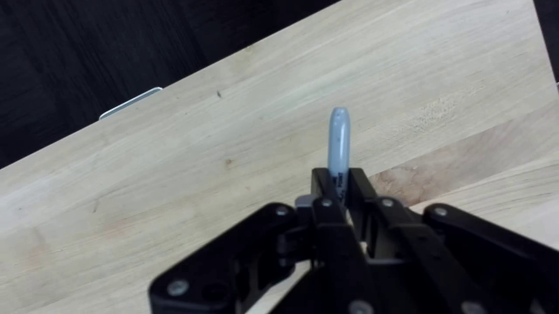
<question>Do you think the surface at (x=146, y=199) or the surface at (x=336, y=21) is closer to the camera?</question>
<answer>the surface at (x=336, y=21)</answer>
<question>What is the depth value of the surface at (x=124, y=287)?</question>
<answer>0.345 metres</answer>
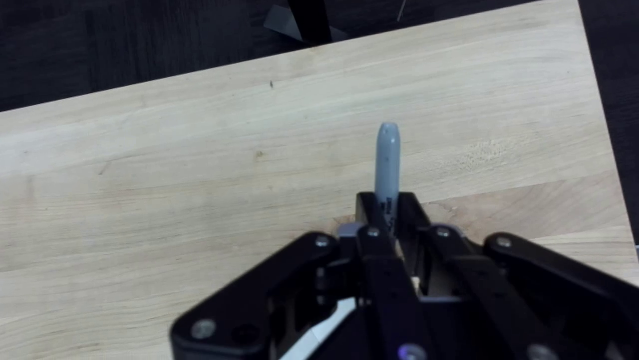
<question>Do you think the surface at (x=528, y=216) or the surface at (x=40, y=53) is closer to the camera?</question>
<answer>the surface at (x=528, y=216)</answer>
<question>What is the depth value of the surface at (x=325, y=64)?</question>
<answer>0.323 metres</answer>
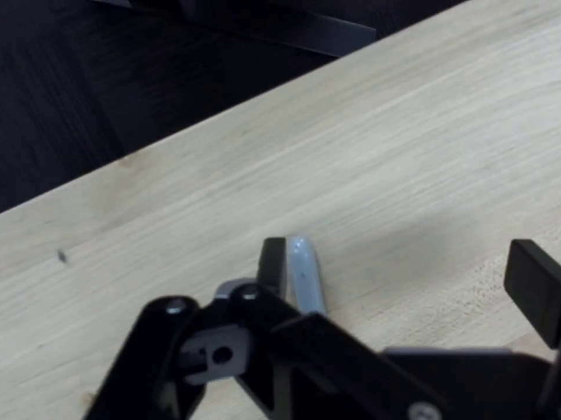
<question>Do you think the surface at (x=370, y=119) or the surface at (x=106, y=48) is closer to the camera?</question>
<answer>the surface at (x=370, y=119)</answer>
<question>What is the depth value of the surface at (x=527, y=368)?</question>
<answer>0.087 metres</answer>
